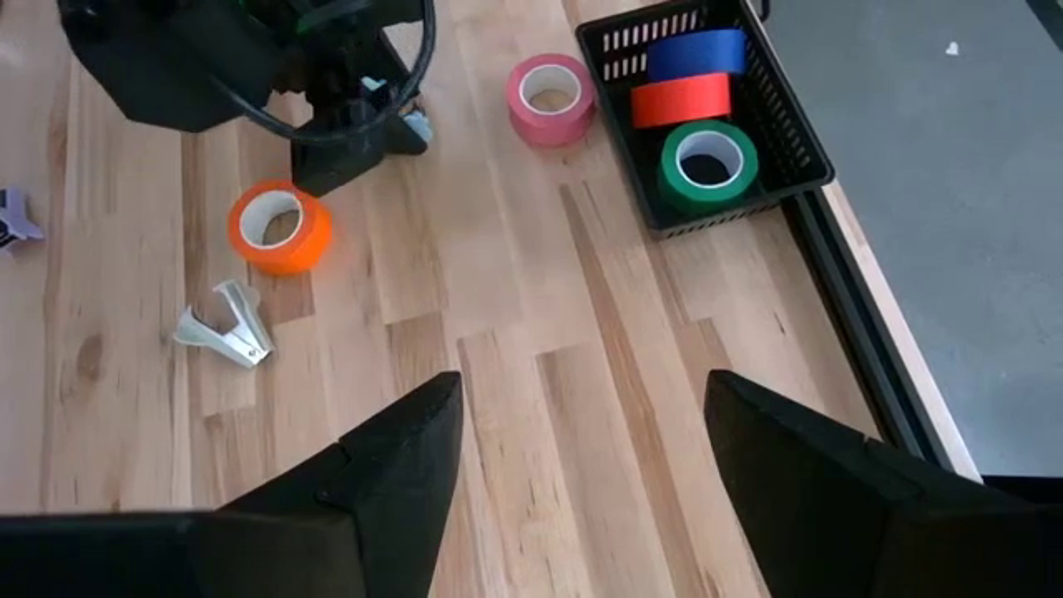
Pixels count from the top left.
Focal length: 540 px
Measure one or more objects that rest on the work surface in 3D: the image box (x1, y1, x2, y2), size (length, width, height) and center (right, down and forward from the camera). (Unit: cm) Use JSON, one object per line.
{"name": "orange tape roll", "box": [631, 73, 731, 128], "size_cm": [5.7, 2.5, 6.4], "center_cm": [9.4, -11.4, 34.8]}
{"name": "white staple remover", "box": [173, 279, 274, 369], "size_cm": [4.9, 4.9, 2.7], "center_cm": [-18.9, 2.1, 34.4]}
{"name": "pink tape roll", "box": [507, 53, 595, 146], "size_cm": [6.2, 5.8, 2.5], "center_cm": [1.4, -13.8, 38.2]}

